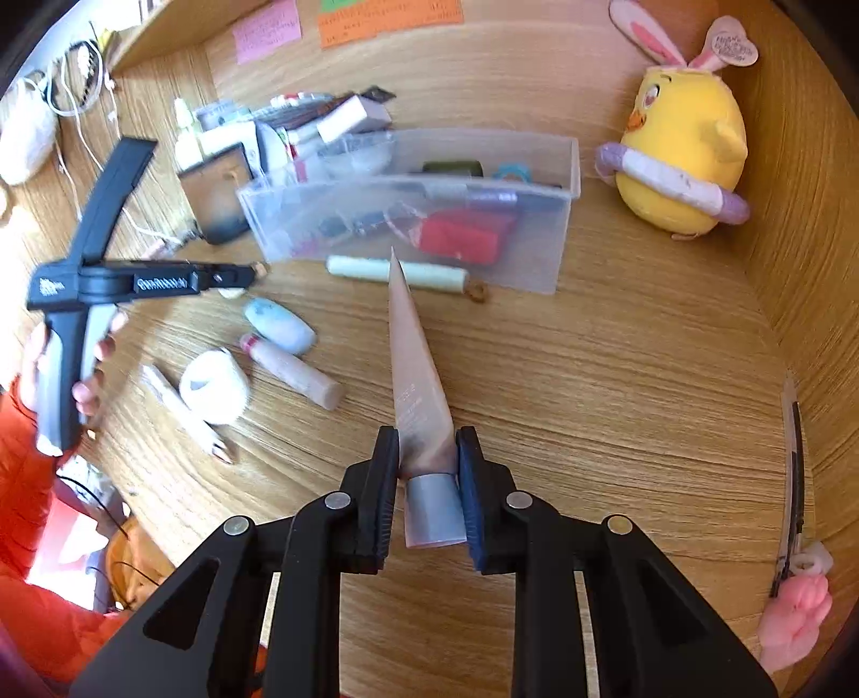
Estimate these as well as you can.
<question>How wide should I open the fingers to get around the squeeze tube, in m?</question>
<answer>0.021</answer>
